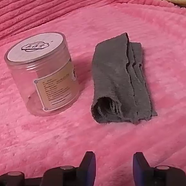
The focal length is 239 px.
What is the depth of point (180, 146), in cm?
22.6
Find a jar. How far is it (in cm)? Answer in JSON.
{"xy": [43, 74], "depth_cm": 27.8}
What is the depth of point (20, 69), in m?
0.27
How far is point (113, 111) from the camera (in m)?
0.28
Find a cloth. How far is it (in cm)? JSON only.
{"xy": [122, 80], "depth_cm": 29.2}
